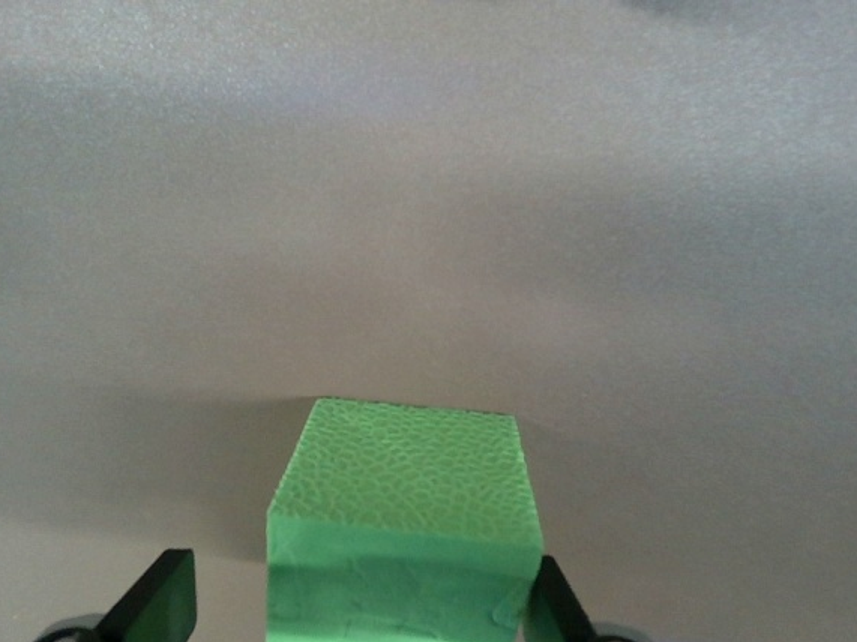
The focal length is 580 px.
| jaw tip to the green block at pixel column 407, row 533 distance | 0.048 metres |
